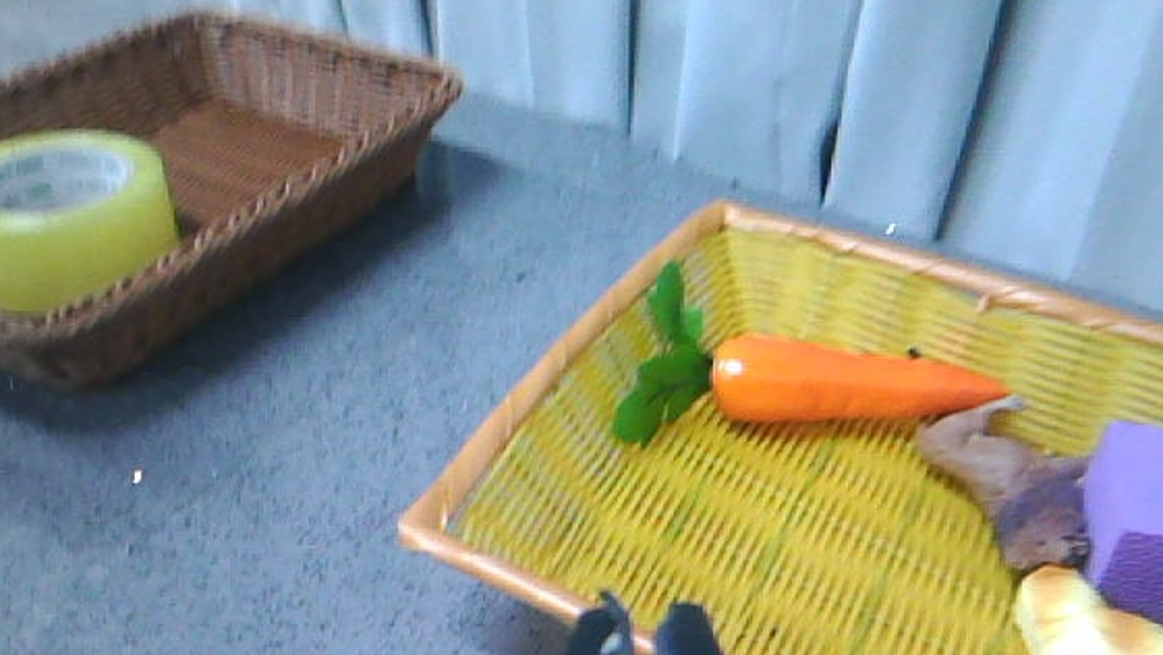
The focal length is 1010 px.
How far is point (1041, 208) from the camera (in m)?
0.628
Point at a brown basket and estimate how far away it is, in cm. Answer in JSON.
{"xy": [285, 129], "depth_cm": 70.1}
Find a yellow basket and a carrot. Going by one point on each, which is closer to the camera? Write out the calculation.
Yellow basket: at (857, 589), depth: about 42.5 cm
Carrot: at (770, 378), depth: about 47.4 cm
Depths: 42.5 < 47.4
Answer: yellow basket
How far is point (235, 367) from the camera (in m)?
0.522
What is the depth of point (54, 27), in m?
0.838
